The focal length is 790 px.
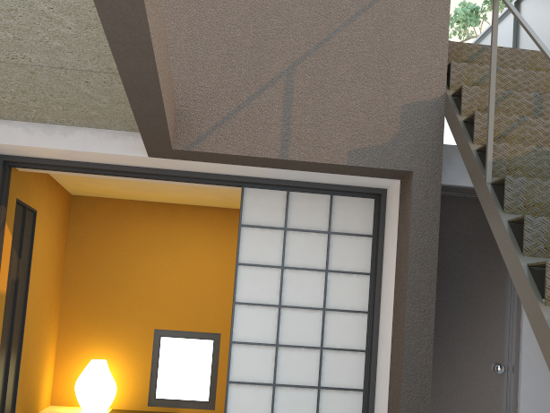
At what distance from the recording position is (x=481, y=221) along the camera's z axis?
511cm

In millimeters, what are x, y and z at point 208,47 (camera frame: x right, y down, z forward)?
(-388, -930, 4662)

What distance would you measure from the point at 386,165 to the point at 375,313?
1.10 metres

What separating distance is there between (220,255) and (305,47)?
11.9 ft

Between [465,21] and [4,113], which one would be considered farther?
[465,21]

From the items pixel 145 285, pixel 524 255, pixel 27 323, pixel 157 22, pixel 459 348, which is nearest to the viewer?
pixel 157 22

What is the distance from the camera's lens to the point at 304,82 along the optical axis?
469cm

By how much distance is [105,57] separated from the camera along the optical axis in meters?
3.46

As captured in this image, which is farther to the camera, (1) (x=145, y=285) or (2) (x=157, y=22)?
(1) (x=145, y=285)

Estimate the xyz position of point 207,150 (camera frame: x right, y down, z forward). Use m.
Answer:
(-0.39, -0.32, 4.58)

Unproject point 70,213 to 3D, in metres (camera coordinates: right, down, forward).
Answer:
(-2.03, 0.07, 7.90)

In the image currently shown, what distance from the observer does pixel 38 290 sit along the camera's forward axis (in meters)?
6.71

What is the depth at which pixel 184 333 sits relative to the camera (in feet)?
25.8

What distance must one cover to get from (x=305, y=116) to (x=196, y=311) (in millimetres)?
3712

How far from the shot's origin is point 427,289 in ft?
15.1

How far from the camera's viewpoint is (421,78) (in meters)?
4.75

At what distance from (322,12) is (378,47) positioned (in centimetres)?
39

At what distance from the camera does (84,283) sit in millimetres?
7821

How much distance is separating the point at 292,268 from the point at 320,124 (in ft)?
3.65

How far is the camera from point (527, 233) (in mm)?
3434

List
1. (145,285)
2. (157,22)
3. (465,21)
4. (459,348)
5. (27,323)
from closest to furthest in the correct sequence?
(157,22), (459,348), (27,323), (145,285), (465,21)

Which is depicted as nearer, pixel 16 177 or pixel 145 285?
pixel 16 177

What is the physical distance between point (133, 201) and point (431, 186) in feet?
13.3
